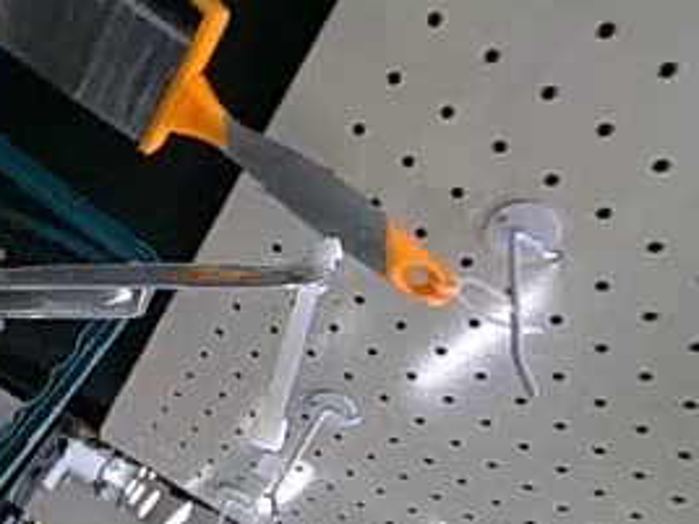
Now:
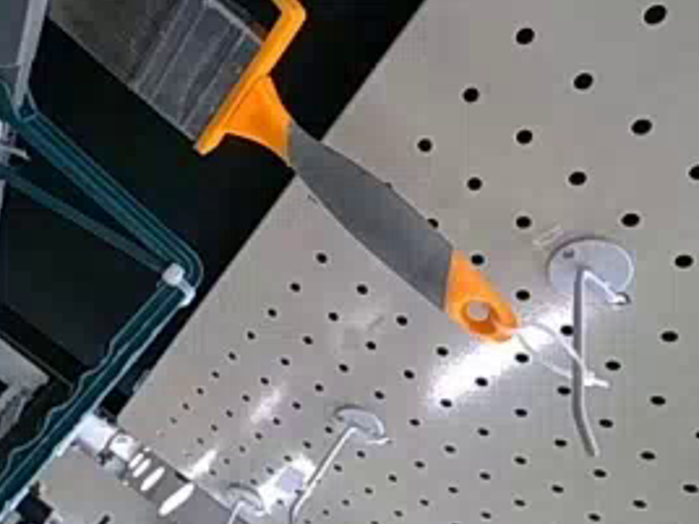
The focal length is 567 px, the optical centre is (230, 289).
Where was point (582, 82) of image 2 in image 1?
[491, 57]
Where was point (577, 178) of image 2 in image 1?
[499, 146]
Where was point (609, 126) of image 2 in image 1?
[519, 95]
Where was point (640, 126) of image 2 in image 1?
[547, 92]
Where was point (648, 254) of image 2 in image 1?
[571, 210]
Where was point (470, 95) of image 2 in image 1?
[393, 78]
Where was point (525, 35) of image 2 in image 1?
[434, 18]
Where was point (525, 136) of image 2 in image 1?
[447, 112]
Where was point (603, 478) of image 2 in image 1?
[564, 430]
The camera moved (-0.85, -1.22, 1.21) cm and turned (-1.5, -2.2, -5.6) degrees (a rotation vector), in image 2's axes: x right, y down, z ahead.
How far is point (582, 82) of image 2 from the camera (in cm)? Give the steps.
Match in image 1: (491, 57)
Lens distortion: small
Without the rotation = (491, 57) rotated by (1.5, 2.2, 5.6) degrees = (544, 63)
Shift in x = 544 - 582 = -38 px
Pixels from centre = 544 - 230 = 314 px
Depth = (focal length · move right - pixels from centre · move ahead) / shift = (567 · (-0.85) - 314 · 1.21) / (-38) = (-481.95 - 379.94) / (-38) = -861.89 / (-38) = 22.7 cm
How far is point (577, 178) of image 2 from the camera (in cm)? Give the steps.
Match in image 1: (499, 146)
Lens distortion: small
Without the rotation = (499, 146) rotated by (1.5, 2.2, 5.6) degrees = (542, 156)
Shift in x = 542 - 577 = -35 px
Pixels from centre = 542 - 230 = 312 px
Depth = (focal length · move right - pixels from centre · move ahead) / shift = (567 · (-0.85) - 312 · 1.21) / (-35) = (-481.95 - 377.52) / (-35) = -859.47 / (-35) = 24.6 cm
